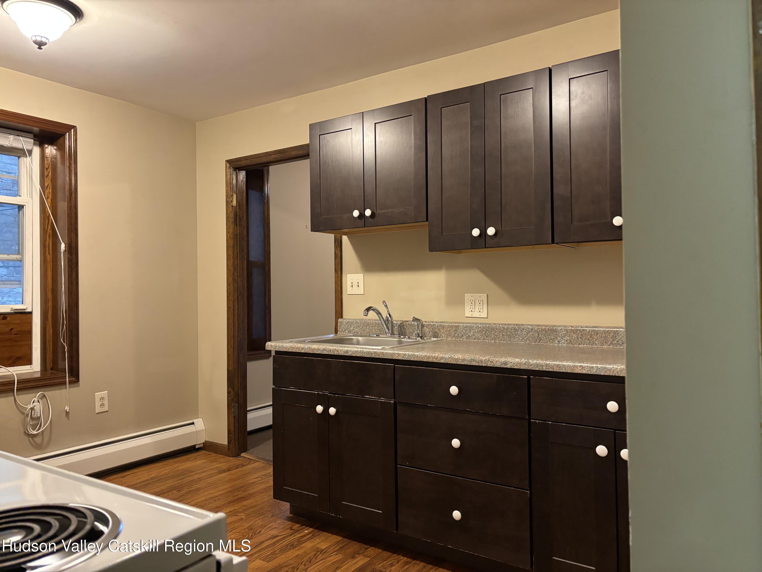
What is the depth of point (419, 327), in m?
3.03
